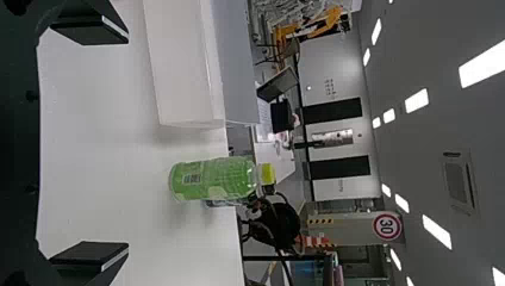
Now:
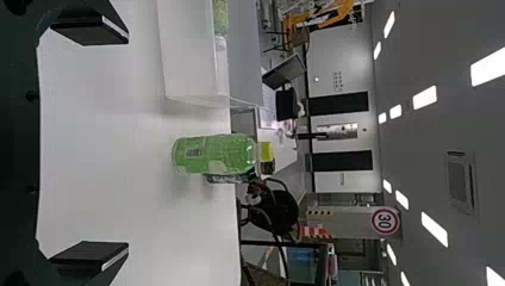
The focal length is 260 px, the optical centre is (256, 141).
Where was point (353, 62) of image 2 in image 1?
[343, 69]
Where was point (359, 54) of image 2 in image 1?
[349, 61]
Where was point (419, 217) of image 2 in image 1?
[421, 220]
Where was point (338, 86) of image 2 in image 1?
[331, 93]
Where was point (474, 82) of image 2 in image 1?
[464, 84]
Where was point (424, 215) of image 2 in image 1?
[425, 217]
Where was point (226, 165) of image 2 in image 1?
[226, 190]
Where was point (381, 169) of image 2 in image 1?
[379, 174]
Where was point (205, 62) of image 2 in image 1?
[199, 87]
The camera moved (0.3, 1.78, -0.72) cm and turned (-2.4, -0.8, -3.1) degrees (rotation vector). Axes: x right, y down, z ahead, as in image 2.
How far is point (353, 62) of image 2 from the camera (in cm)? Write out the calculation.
Match in image 1: (343, 69)
Lens distortion: small
Corrected for the turn = (343, 69) rotated by (2.4, 0.8, 3.1) degrees = (352, 62)
Shift in x = 352 - 353 = -1 px, too small to triangulate
Depth by eye ≈ 691.0 cm
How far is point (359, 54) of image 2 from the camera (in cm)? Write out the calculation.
Match in image 1: (349, 61)
Lens distortion: small
Corrected for the turn = (349, 61) rotated by (2.4, 0.8, 3.1) degrees = (359, 54)
Shift in x = 359 - 359 = 0 px, too small to triangulate
Depth by eye ≈ 685.9 cm
